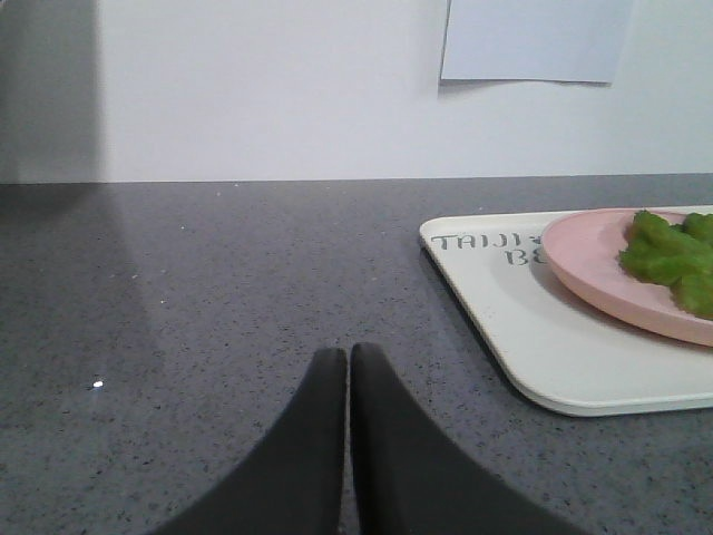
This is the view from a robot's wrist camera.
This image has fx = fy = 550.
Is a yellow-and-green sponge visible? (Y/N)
N
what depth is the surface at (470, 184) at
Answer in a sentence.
The depth is 26.3 in.
